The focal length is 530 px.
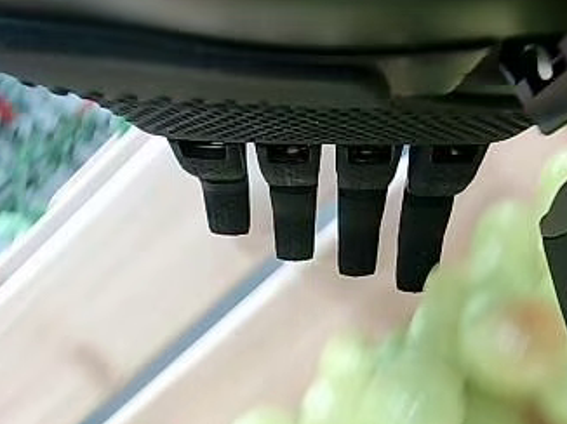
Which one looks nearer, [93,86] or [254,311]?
[93,86]

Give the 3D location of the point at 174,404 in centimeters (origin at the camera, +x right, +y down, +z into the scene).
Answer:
(-4.9, 8.7, 23.4)

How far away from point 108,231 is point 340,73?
0.170 meters

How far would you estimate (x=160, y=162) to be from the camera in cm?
20.9

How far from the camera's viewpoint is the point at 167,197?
0.697 feet

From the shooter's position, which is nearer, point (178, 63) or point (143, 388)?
point (178, 63)

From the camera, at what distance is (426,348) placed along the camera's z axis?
0.433 feet

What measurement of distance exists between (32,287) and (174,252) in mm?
58

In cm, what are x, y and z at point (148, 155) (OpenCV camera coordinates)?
(-5.0, -2.0, 20.9)

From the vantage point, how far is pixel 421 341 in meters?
0.134

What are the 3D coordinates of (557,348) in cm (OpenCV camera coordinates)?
(6.4, 3.2, 11.7)

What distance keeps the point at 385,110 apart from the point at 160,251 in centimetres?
15.6

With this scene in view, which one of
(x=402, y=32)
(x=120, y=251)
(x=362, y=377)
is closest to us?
(x=402, y=32)

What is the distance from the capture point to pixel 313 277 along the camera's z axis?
222 mm

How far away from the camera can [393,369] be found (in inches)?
5.20

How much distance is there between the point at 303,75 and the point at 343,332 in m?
0.177

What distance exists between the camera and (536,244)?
0.129m

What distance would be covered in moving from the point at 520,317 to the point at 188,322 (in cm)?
14.4

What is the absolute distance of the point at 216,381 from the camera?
233 millimetres

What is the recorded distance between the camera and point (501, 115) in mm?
77

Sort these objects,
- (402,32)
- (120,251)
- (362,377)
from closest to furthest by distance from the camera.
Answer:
(402,32) → (362,377) → (120,251)

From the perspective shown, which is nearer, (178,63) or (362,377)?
(178,63)

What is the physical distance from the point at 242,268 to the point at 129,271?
1.79 inches
